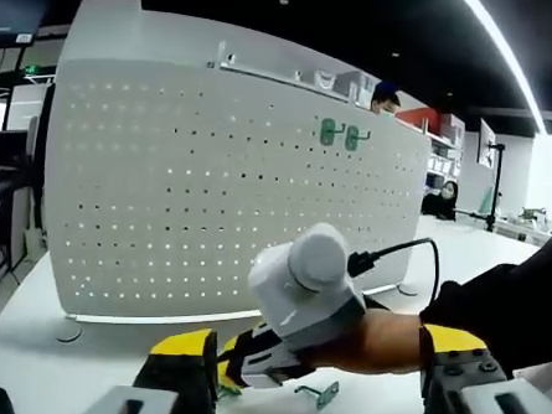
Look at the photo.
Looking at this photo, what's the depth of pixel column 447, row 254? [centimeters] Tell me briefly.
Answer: The depth is 85.2 cm.
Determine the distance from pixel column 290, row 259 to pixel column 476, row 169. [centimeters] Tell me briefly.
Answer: roughly 552.7 cm
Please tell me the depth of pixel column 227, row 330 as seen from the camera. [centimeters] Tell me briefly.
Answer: 37.0 cm from the camera.
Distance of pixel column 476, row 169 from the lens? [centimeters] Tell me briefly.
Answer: It's roughly 400.6 cm from the lens.
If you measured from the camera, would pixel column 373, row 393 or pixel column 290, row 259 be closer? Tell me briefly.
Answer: Pixel column 290, row 259, it seems.
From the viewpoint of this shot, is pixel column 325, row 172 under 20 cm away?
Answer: no
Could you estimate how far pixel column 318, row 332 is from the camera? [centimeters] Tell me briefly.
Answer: Roughly 16.4 cm.
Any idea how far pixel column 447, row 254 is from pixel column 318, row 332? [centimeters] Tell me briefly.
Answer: They're about 93.9 cm apart.
